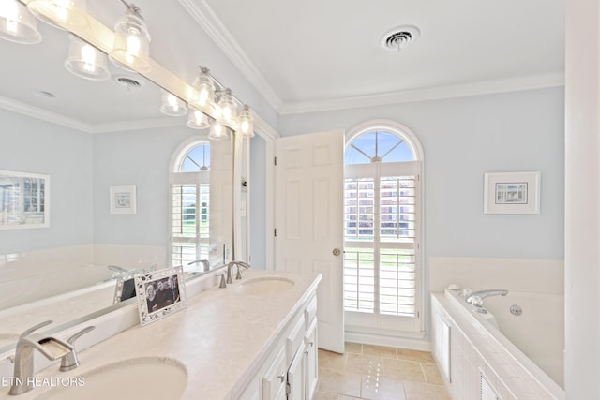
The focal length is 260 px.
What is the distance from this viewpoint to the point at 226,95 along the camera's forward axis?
157cm

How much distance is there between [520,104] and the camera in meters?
2.27

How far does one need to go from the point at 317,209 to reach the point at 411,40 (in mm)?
1471

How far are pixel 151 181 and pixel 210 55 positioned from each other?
899mm

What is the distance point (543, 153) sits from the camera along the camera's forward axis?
87.7 inches

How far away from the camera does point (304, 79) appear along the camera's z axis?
88.4 inches

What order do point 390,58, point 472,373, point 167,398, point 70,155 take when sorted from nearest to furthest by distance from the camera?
point 167,398
point 70,155
point 472,373
point 390,58

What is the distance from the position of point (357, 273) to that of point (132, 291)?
79.3 inches

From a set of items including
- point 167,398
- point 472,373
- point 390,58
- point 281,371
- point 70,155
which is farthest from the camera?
point 390,58

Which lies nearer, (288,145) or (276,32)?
(276,32)

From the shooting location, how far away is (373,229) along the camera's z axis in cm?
253

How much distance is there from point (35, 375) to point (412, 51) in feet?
8.10

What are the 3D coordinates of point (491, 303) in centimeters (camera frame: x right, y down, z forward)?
(163, 88, 218)

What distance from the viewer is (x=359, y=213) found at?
257cm

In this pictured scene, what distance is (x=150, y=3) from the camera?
1124 millimetres

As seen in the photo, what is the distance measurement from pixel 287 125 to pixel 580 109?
2416 millimetres

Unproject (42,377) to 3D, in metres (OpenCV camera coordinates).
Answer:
(-0.66, 0.46, 0.66)

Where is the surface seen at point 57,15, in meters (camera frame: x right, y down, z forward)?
(-0.72, -0.55, 0.76)

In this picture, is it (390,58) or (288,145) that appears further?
(288,145)

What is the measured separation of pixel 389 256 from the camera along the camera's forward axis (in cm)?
250

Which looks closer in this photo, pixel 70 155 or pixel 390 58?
pixel 70 155

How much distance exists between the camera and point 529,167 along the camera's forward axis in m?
2.25

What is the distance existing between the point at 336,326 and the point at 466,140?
6.89 feet
